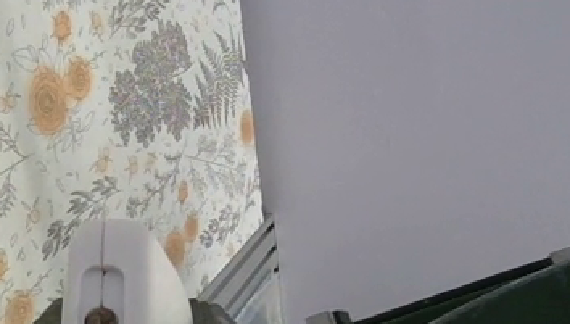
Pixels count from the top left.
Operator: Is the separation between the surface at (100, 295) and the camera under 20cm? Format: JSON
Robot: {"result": true}
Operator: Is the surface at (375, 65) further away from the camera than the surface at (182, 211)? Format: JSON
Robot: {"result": true}
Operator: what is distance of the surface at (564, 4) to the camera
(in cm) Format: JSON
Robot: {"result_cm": 72.5}
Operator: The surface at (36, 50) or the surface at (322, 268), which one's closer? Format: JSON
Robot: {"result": "surface at (36, 50)"}
